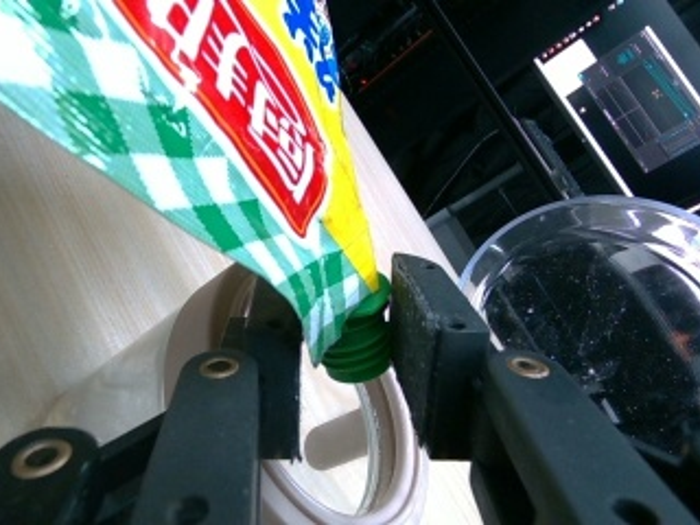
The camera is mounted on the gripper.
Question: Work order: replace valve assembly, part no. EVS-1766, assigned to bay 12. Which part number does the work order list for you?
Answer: EVS-1766

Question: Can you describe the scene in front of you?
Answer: I see a colourful packet with a green and white checked pattern, a red label and a green threaded end, held above a pale wood-look tabletop. A round container with a light-coloured rim is below it, and a clear round container is off to the right. In the dark background there is a lit screen.

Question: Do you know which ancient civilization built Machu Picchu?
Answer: The Inca built Machu Picchu in the 15th century.

Question: Estimate depth: point <388, 38>. Give it in cm.
Answer: Approx. 194.3 cm

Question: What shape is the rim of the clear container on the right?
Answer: Round

Question: What's the distance to point <243, 383> from the camera position? Give it in cm.
Answer: Approx. 6.4 cm

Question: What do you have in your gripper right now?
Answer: I'm holding a checked packet by its green threaded end.

Question: how far point <388, 38> from the green screw cap at <359, 340>
Give it in cm.
Answer: Approx. 207.4 cm

